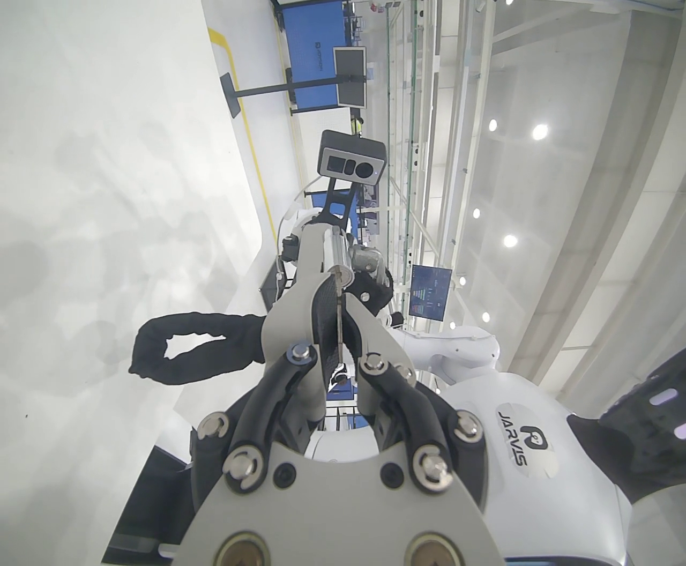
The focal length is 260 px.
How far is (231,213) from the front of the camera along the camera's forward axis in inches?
20.35

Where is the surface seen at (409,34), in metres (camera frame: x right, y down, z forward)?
(1.148, -4.108, 3.803)

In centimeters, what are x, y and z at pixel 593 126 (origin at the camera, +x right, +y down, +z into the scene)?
(284.3, -185.2, 256.2)

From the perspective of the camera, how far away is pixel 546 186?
3.225 m

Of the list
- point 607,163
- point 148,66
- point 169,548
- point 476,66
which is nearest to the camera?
point 148,66

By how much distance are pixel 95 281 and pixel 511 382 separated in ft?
1.866

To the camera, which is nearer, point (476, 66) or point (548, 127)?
point (548, 127)

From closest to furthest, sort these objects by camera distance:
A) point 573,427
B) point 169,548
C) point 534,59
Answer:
point 573,427 < point 169,548 < point 534,59

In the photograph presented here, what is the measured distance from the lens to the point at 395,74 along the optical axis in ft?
13.505

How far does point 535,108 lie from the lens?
3.166 m

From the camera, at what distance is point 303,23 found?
322.8 cm

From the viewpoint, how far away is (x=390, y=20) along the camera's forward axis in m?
3.701

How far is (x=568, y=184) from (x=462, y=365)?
3858 mm

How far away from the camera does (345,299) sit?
130mm

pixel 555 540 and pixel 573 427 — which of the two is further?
pixel 573 427

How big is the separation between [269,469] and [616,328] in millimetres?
4707

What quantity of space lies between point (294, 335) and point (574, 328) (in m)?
4.512

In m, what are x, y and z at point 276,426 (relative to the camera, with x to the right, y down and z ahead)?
(-0.018, 0.039, 0.075)

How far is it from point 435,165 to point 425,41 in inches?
75.31

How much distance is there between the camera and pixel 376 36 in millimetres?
3810

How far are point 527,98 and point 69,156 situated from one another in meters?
4.861

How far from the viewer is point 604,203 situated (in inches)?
107.53

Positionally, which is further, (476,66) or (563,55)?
(476,66)
